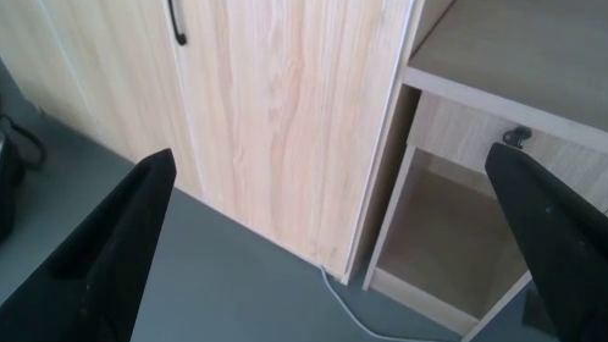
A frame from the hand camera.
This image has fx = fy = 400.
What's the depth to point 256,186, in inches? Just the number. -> 34.2
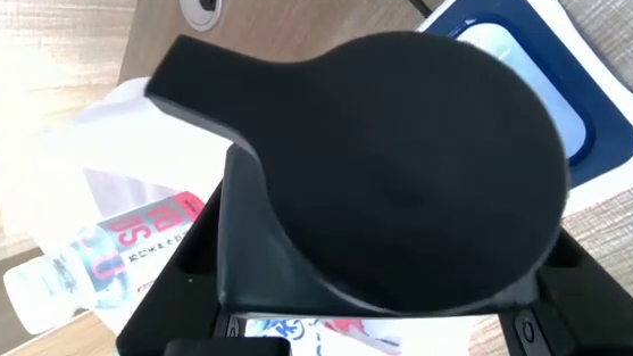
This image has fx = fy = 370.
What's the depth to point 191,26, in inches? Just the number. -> 13.6
